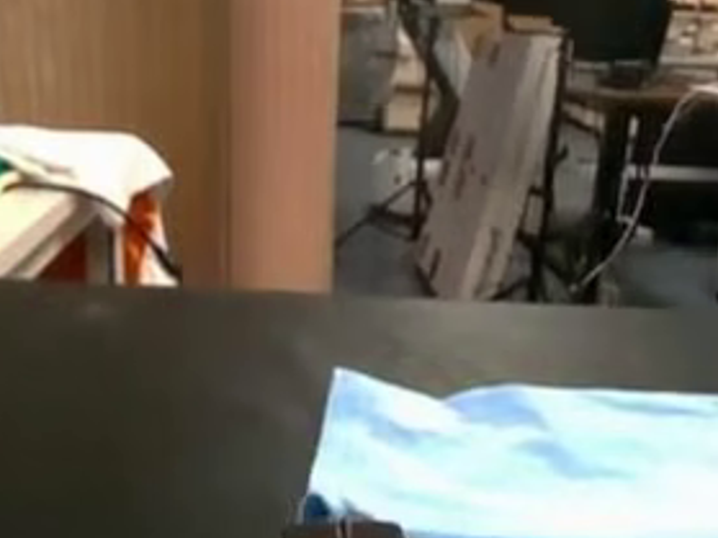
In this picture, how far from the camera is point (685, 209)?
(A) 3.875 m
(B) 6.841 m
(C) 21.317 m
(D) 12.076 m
A
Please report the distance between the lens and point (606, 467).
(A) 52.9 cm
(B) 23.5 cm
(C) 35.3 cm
C
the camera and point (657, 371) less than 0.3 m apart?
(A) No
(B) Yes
A
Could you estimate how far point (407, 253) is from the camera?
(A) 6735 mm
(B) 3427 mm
B
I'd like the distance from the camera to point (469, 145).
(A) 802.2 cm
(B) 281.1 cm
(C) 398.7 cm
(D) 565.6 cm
B
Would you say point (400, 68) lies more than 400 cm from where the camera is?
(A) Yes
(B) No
A
